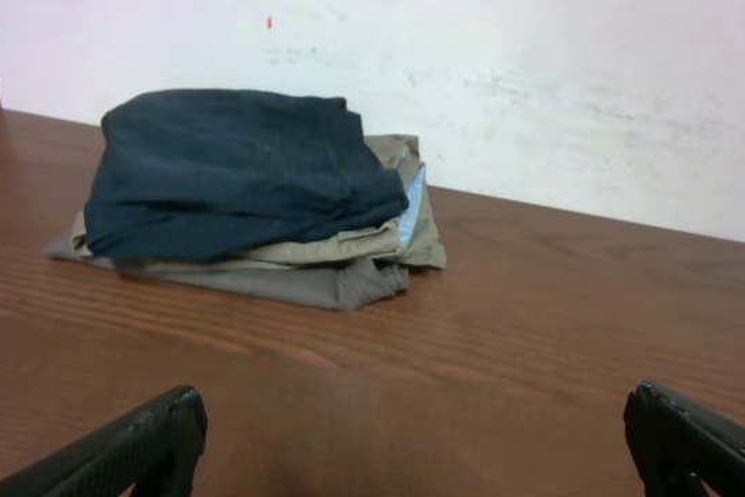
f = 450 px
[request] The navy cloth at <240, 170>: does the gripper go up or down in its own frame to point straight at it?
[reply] down
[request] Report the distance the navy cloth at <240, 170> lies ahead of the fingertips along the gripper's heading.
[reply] 11.8 in
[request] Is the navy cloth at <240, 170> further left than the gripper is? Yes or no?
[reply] yes
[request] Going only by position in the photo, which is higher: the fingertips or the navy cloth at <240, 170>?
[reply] the navy cloth at <240, 170>
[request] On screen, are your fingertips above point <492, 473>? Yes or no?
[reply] yes
